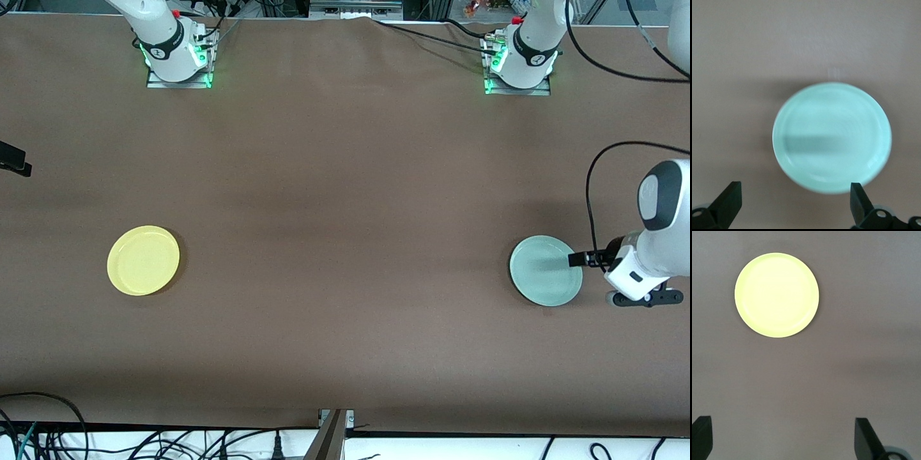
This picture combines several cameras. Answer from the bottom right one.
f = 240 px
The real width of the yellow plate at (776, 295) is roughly 18.5cm.
